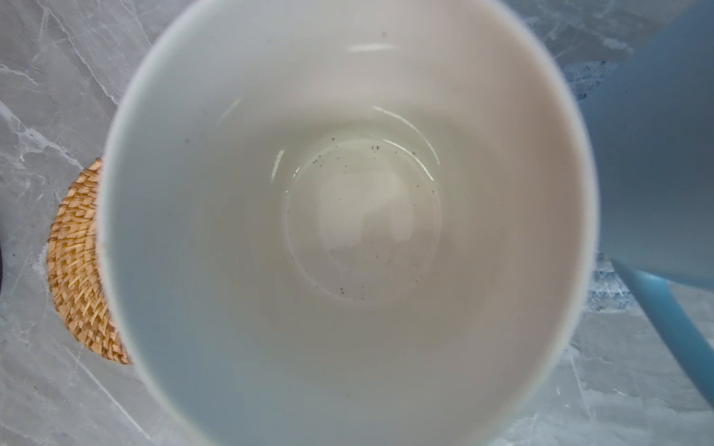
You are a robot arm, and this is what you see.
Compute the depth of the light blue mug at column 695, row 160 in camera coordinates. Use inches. I'd estimate 2.6 inches.
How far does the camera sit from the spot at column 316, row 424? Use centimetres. I'd estimate 6.7 centimetres.
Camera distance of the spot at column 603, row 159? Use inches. 3.8 inches.
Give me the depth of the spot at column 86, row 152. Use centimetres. It's roughly 17.0 centimetres from the lens.
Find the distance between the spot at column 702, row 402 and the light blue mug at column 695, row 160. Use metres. Close to 0.146 metres.
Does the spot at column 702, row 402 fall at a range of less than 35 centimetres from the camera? Yep.
